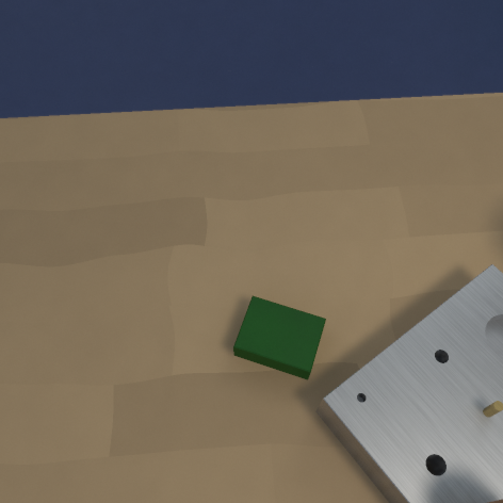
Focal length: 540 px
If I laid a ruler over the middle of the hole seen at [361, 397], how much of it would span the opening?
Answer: 6 millimeters.
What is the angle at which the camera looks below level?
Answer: 60°.
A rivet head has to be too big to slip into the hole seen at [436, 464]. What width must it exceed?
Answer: 12 millimeters.
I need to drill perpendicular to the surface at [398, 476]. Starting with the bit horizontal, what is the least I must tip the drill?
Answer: 89°.
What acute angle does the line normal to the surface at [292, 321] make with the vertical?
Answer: 0°.
